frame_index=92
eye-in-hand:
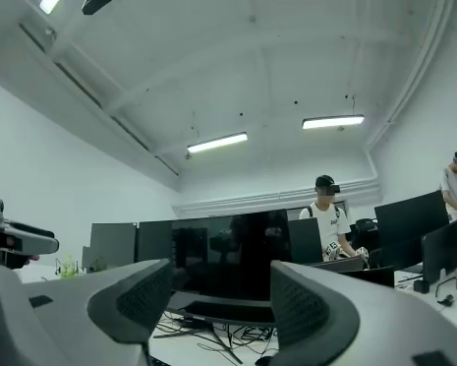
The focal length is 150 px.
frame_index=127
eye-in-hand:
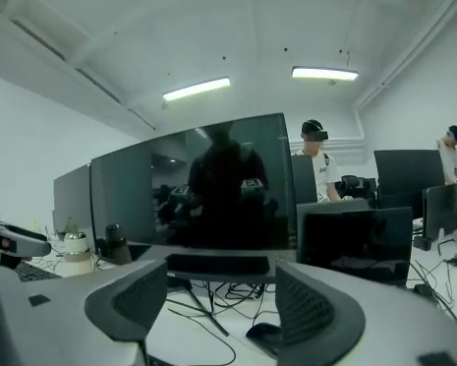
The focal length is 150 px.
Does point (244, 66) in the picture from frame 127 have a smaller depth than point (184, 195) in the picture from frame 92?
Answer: Yes
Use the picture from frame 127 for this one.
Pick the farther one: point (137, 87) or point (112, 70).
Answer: Point (137, 87)
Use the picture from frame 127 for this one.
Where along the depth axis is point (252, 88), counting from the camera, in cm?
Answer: Around 277 centimeters
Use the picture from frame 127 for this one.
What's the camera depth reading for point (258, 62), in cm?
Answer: Around 231 centimeters
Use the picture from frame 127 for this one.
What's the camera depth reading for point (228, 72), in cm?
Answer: Around 244 centimeters
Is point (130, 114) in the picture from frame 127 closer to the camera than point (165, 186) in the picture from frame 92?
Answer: Yes
